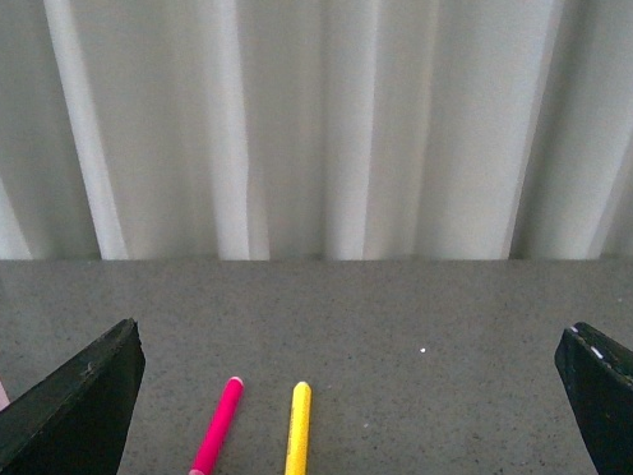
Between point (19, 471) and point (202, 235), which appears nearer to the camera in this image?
point (19, 471)

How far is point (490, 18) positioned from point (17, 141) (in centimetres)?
54.4

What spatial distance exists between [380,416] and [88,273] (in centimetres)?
39.7

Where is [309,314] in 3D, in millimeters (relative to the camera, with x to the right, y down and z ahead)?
(-8, 84, 558)

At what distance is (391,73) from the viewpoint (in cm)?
53.5

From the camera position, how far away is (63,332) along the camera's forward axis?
1.729 feet

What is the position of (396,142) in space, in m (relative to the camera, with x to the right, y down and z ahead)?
(0.091, -0.109, 0.584)

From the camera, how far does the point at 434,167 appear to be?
0.619 metres

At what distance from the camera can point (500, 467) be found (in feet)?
1.304

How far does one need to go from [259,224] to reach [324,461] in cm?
30.7

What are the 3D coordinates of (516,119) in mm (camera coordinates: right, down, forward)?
(217, -129, 554)

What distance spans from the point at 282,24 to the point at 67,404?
515 mm

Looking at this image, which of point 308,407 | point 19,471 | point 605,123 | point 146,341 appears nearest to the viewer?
point 19,471

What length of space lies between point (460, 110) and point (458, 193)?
4.07 inches

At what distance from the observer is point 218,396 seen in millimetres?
455

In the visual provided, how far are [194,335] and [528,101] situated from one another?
429mm

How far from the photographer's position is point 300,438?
408mm

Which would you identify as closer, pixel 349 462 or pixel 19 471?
pixel 19 471

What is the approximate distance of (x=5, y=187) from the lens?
1.926 feet

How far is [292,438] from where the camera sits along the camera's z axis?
408 millimetres

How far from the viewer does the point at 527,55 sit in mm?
518

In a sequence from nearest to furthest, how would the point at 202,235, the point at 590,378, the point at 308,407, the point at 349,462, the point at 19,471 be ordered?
the point at 19,471 < the point at 590,378 < the point at 349,462 < the point at 308,407 < the point at 202,235
